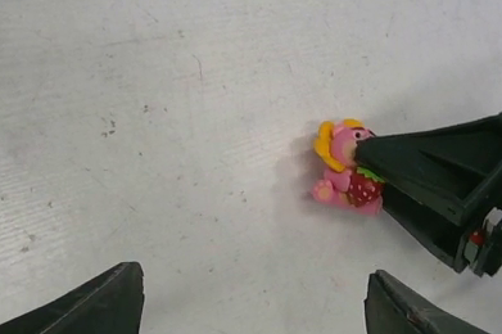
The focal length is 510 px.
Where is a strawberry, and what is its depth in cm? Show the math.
Position in the image: (365, 189)
Opposite edges: (350, 184), (381, 193)
Size in the image = √((381 - 350)² + (193 - 184)²) = 32 px
Actual size ≈ 2.1 cm
Depth = focal length · actual size / size in the image = 510 · 2.1 / 32 = 33.5 cm
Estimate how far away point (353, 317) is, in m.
0.350
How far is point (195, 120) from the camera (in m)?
0.317
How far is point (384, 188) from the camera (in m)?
0.336
